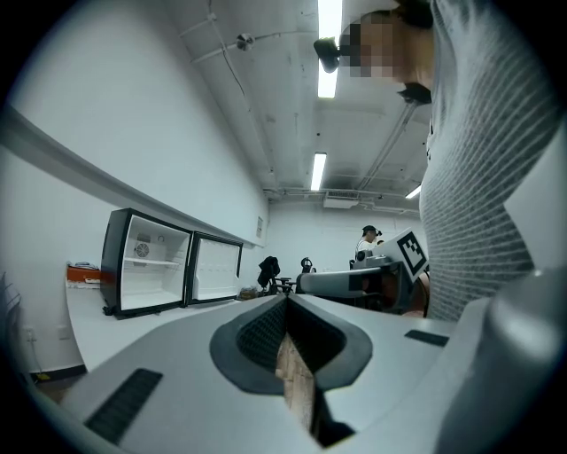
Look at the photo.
- does the point at (x=215, y=233) exceed 120 centimetres in distance from the camera
Answer yes or no.
- yes
- Depth of the point at (x=333, y=115) from the viewer? A rough figure will do. Tell me briefly.
- About 183 centimetres.
- From the camera's point of view, which is nearer: the point at (x=260, y=166) or the point at (x=302, y=233)? Tell me briefly.
- Closer: the point at (x=260, y=166)
- What depth does the camera see the point at (x=240, y=187) at? A rough figure will do. Tell me briefly.
- Estimated at 252 centimetres.
